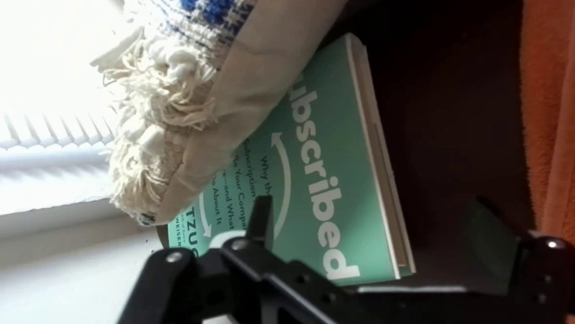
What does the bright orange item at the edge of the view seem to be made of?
It seems to be made of a soft, fuzzy fabric, like fleece or terry cloth.
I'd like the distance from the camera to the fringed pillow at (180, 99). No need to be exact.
195 millimeters
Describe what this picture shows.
A green book with white lettering lies on a dark surface, partly covered by a cream and blue fringed pillow, with an orange fabric on one side, a bright window on the other, and black gripper parts in the foreground.
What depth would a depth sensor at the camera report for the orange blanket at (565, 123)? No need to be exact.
150 millimeters
